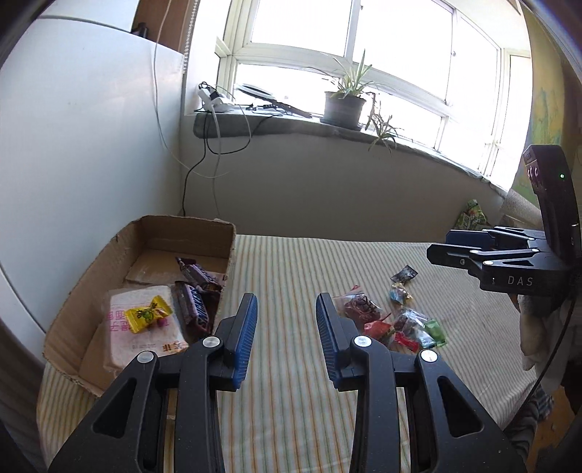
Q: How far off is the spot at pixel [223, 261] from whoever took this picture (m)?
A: That's 0.330 m.
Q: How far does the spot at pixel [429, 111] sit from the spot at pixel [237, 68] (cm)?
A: ~139.4 cm
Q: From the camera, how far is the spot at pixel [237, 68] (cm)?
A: About 102.8 cm.
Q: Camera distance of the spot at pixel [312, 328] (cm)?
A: Looks like 25.8 cm.
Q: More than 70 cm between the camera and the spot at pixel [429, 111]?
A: yes
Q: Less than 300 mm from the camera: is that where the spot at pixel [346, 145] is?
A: no
